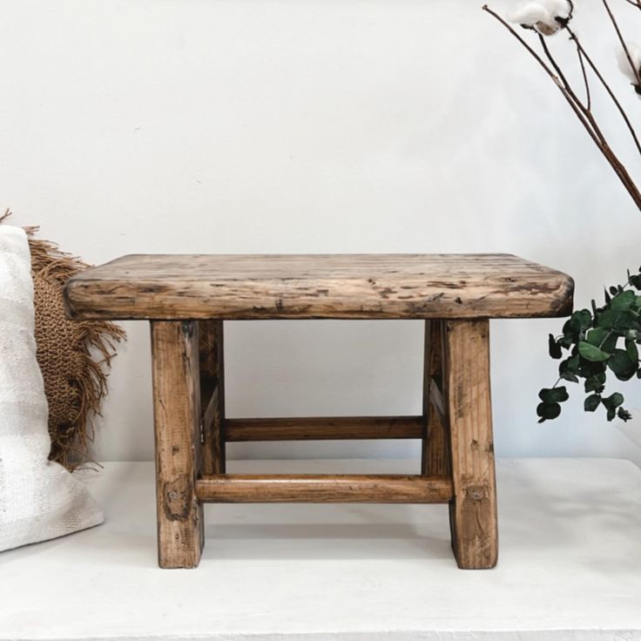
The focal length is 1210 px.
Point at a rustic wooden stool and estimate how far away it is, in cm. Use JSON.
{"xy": [320, 296], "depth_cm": 94.0}
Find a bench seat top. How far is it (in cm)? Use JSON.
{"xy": [320, 288], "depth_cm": 94.1}
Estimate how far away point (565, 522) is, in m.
1.118
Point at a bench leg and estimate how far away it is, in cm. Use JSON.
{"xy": [470, 443], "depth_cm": 99.3}
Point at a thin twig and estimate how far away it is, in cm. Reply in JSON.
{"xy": [584, 78], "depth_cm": 119.6}
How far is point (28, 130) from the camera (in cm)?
127.4
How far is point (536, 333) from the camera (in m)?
1.328
